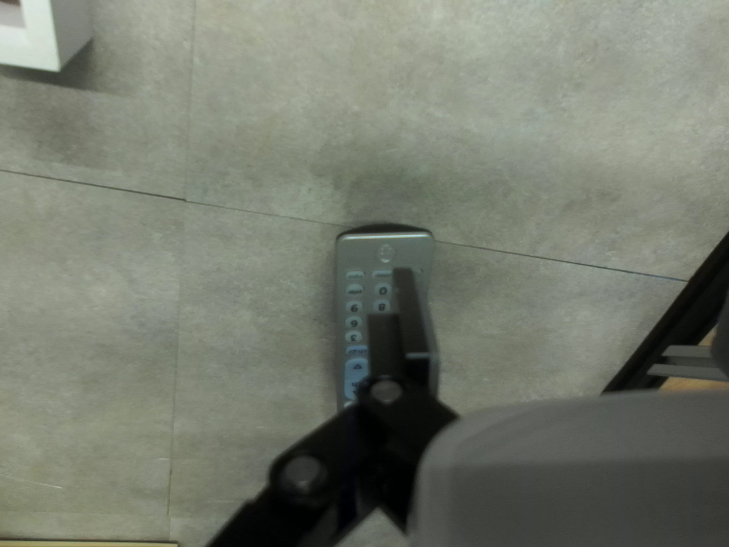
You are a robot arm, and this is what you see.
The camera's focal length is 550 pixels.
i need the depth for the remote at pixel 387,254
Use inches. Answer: I'd say 10.6 in.
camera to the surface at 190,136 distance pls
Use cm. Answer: 24.8 cm.
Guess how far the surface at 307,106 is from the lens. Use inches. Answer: Roughly 9.6 in from the viewpoint.
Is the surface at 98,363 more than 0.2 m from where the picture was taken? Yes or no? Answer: yes
